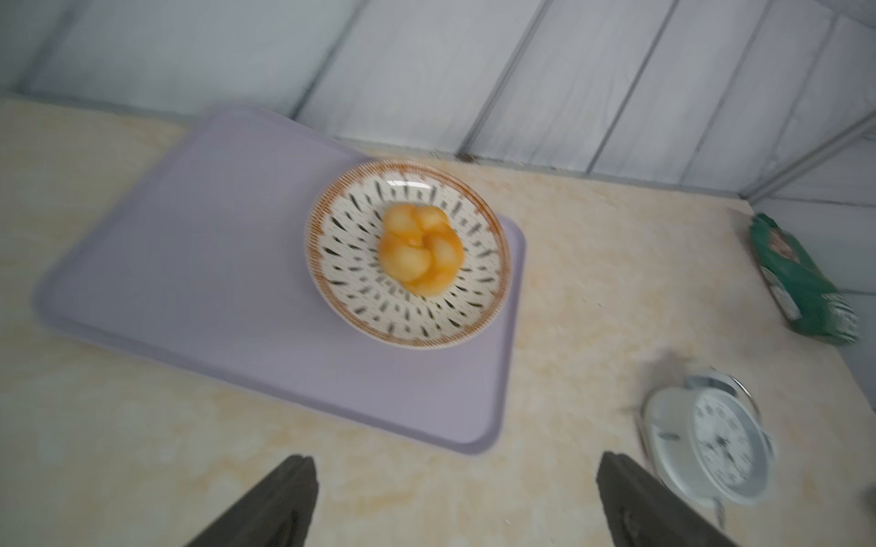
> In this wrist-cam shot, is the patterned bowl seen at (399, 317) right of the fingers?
no
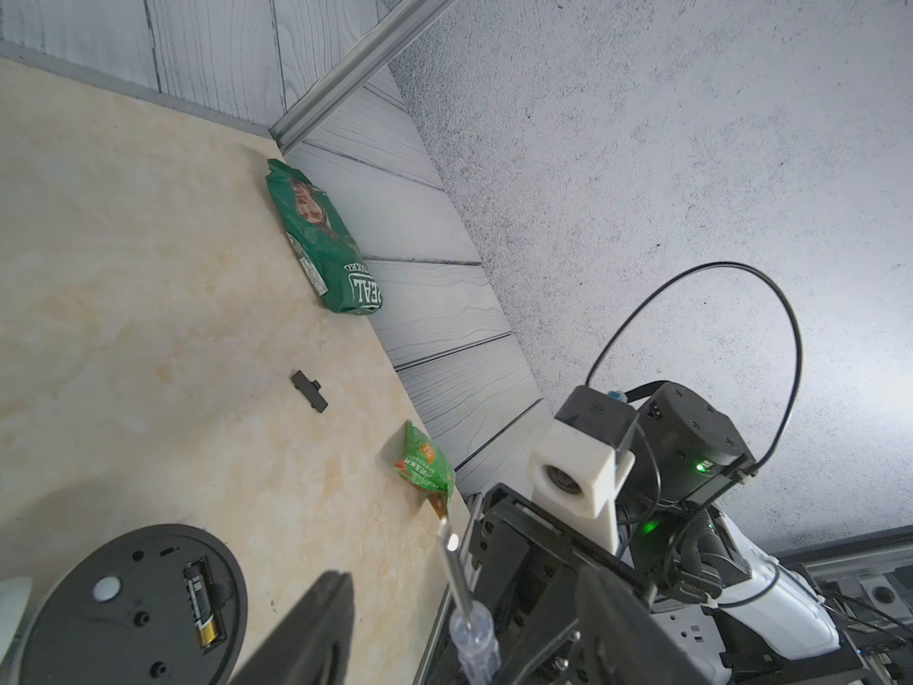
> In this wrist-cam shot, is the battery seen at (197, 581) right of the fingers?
no
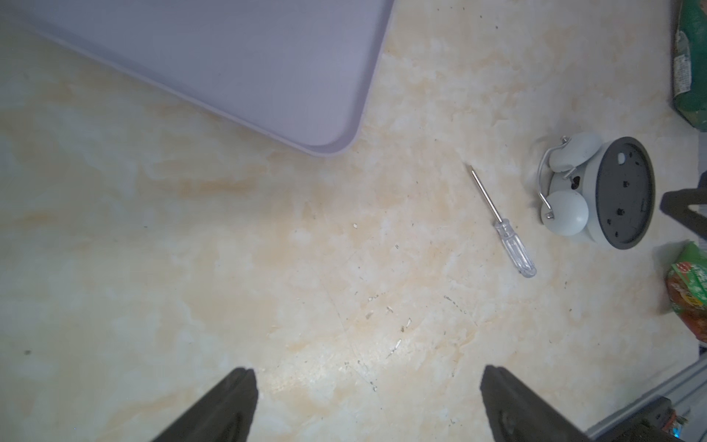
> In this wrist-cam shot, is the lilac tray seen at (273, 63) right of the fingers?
no
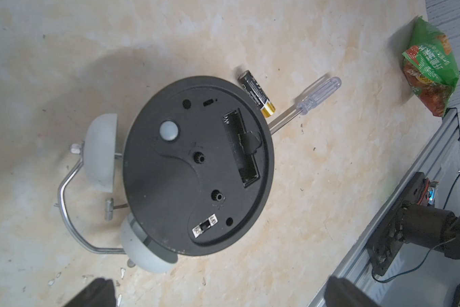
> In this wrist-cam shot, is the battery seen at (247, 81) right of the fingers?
yes
